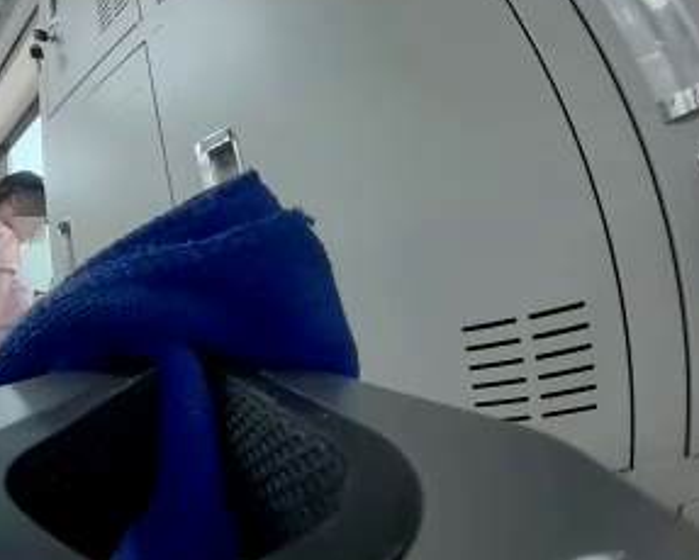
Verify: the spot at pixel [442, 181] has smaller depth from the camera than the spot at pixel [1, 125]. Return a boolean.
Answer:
True
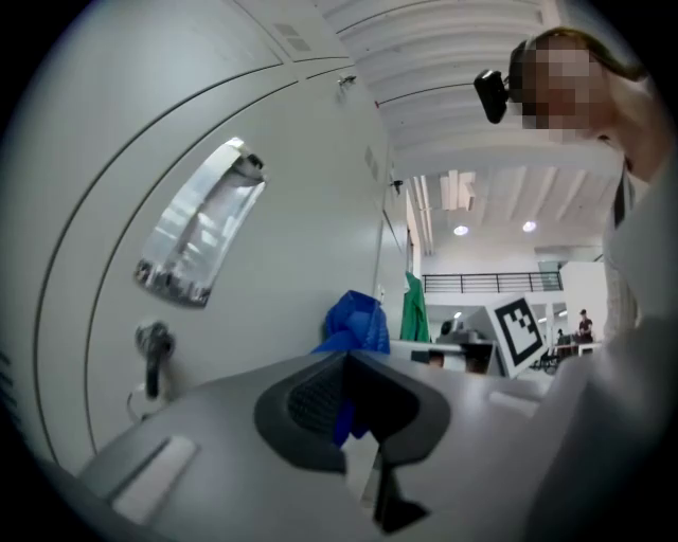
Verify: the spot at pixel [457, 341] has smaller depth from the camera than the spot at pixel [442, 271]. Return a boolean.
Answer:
True
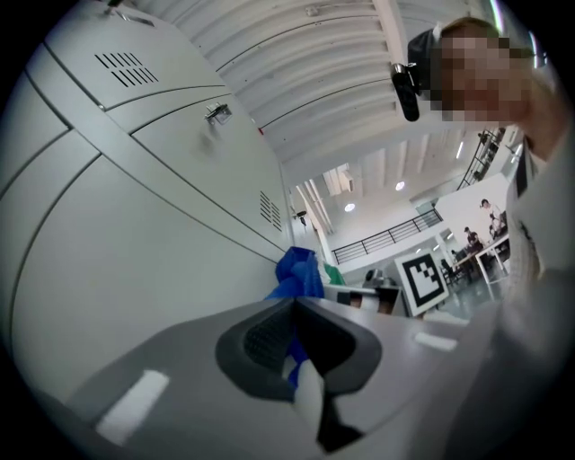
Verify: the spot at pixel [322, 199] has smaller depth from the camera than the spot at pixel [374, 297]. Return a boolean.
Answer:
False
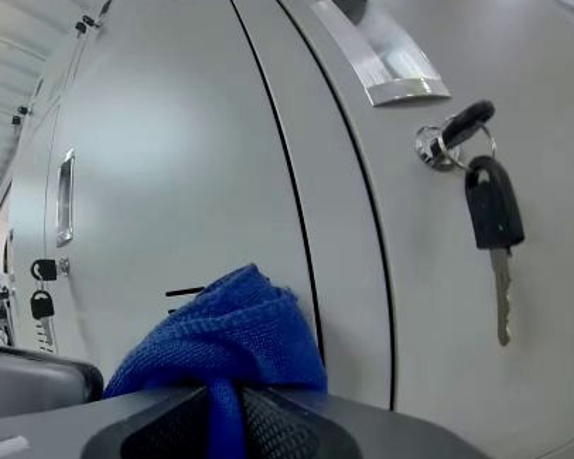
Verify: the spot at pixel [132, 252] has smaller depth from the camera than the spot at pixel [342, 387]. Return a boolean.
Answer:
False
